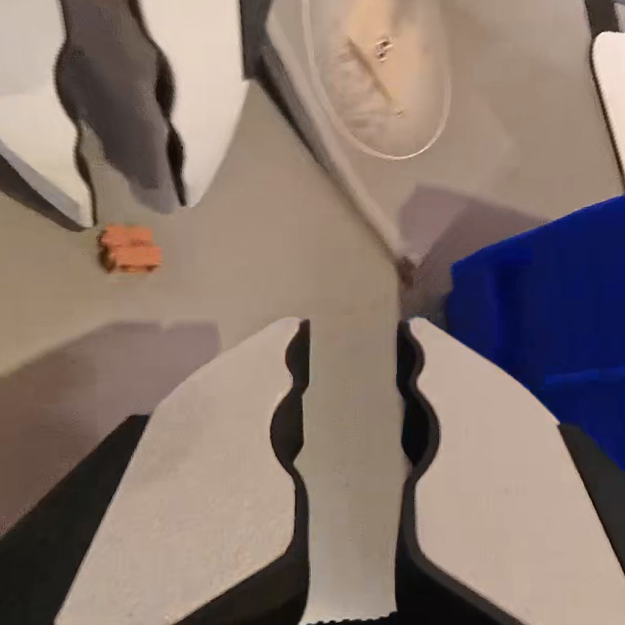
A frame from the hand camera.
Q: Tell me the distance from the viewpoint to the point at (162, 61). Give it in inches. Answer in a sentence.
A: I'd say 7.0 inches.
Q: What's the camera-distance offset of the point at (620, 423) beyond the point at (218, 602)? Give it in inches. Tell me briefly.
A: 4.9 inches.
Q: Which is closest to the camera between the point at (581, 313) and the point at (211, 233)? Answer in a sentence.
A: The point at (581, 313) is in front.
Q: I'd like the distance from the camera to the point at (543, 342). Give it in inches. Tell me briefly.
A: Roughly 8.7 inches.
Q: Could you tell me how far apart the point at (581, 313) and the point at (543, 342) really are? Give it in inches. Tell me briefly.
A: Roughly 0.8 inches in a straight line.
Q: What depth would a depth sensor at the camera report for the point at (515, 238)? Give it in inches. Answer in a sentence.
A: The depth is 9.6 inches.
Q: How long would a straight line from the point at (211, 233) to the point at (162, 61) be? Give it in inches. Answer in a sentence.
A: It's about 3.2 inches.
